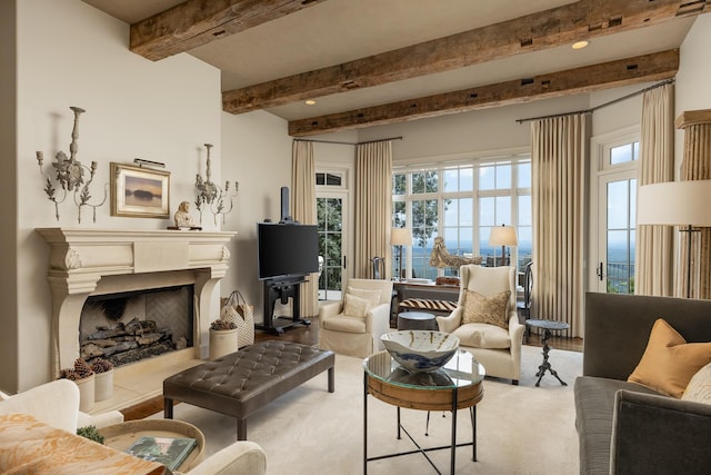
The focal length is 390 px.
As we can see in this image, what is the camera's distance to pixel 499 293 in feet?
12.9

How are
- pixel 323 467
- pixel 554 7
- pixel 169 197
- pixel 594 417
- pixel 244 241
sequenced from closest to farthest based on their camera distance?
1. pixel 594 417
2. pixel 323 467
3. pixel 554 7
4. pixel 169 197
5. pixel 244 241

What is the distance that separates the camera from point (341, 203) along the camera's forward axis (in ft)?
22.1

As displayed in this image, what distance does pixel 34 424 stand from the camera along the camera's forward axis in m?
0.89

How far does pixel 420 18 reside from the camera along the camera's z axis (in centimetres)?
330

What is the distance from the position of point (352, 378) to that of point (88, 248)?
240 centimetres

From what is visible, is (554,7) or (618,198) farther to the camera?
(618,198)

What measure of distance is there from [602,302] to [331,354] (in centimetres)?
199

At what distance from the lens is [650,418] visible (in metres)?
1.06

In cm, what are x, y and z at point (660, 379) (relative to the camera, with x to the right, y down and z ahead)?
(159, 74, 204)

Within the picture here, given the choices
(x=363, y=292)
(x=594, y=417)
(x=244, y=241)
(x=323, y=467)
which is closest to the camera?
(x=594, y=417)

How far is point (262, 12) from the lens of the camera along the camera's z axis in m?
2.71

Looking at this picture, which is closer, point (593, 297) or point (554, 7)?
point (593, 297)

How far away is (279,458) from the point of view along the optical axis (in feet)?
7.45

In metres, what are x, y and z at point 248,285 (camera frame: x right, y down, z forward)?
(-1.52, 0.68, 5.56)

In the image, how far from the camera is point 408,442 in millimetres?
2455

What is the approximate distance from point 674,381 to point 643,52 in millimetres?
3431

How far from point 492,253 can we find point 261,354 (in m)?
4.04

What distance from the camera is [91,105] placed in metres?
3.21

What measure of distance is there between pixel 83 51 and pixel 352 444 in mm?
3598

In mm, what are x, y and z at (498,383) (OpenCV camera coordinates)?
(1247, 1271, 3424)

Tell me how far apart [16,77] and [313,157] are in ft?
13.5
